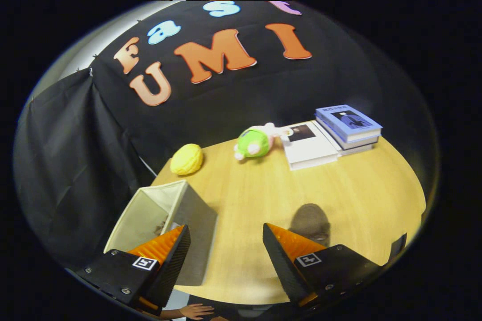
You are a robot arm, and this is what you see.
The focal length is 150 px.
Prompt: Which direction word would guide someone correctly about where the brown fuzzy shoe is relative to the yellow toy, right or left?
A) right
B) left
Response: A) right

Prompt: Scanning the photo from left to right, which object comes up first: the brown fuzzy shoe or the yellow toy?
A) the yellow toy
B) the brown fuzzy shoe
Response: A) the yellow toy

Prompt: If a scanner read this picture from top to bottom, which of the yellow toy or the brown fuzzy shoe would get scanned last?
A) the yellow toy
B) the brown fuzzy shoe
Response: B) the brown fuzzy shoe

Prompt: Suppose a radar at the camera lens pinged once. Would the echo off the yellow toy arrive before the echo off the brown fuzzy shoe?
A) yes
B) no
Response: B) no

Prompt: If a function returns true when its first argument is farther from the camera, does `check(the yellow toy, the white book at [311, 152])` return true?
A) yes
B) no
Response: A) yes

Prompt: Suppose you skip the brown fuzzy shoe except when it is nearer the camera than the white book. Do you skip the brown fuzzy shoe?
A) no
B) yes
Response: A) no

